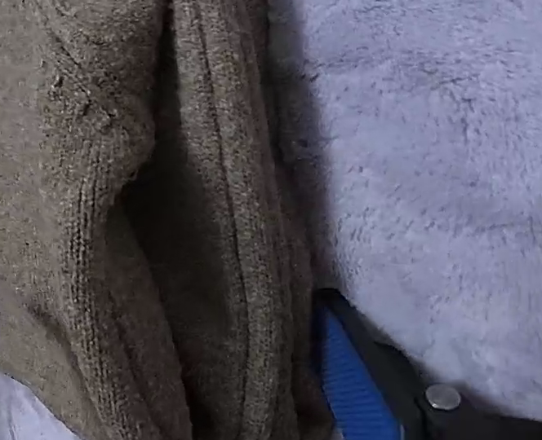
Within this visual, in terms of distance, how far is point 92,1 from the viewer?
0.278 feet

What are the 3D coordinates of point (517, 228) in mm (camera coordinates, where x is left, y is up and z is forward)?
(-42, -2, 77)

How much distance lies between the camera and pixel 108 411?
0.085m

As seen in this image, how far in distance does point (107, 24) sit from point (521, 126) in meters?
0.075

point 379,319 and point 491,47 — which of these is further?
point 379,319

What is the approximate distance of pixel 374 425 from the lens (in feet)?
0.270

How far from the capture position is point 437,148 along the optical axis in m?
0.085

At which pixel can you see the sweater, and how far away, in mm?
(93, 16), 85 mm

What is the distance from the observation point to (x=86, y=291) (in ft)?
0.275

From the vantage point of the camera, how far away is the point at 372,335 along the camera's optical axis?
0.100 m

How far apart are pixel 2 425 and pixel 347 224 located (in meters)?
0.273

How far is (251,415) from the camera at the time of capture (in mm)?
96

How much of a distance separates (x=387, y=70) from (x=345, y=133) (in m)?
0.015

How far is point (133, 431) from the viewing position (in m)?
0.086

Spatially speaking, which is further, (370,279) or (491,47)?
(370,279)

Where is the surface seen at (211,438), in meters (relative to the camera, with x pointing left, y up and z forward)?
(0.010, -0.047, 0.100)
